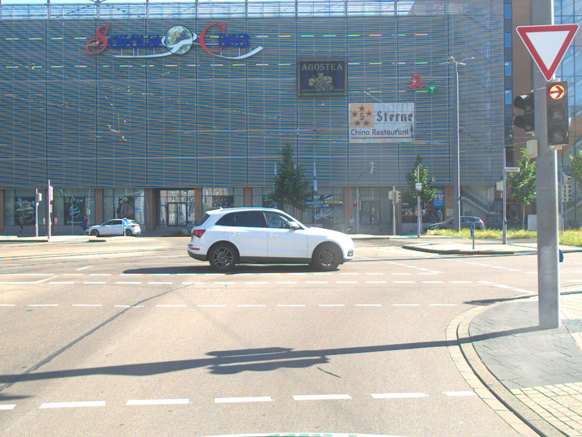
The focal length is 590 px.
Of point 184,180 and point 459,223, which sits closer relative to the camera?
point 459,223

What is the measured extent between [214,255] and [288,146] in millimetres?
39658

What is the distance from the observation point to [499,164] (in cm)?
6257

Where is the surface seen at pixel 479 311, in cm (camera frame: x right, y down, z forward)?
(312, 146, 978)

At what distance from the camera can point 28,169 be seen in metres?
62.4

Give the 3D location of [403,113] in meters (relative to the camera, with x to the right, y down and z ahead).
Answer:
(11.98, -10.66, 62.49)

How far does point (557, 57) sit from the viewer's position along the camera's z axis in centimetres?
807

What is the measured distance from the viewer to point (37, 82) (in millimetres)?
62412

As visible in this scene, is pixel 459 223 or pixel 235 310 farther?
pixel 459 223

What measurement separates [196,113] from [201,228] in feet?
161

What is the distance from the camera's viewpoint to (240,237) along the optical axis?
1542cm

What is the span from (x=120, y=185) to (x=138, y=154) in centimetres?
373

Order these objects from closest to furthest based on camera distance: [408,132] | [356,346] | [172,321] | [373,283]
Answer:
[356,346] < [172,321] < [373,283] < [408,132]

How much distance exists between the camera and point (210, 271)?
49.9ft

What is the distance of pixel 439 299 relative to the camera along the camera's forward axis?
1107 cm

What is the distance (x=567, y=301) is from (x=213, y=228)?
852 cm

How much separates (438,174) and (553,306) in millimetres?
54114

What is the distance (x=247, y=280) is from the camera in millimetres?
13377

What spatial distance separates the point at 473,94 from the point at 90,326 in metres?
62.7

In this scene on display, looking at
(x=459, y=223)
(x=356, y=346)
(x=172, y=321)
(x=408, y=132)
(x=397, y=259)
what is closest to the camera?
(x=356, y=346)

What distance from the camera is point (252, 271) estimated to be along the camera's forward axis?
15344 millimetres

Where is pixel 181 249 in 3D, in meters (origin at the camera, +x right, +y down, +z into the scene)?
(-2.85, 0.77, 15.26)

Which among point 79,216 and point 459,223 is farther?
point 79,216
